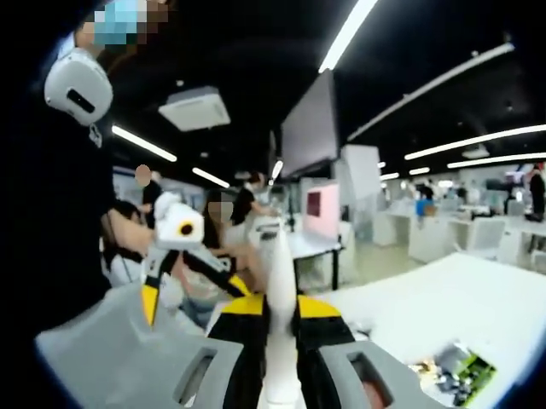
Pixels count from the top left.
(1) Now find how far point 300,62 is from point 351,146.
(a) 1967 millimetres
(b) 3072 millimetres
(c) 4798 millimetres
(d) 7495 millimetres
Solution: b
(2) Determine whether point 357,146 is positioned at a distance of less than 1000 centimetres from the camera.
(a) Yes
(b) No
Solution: a
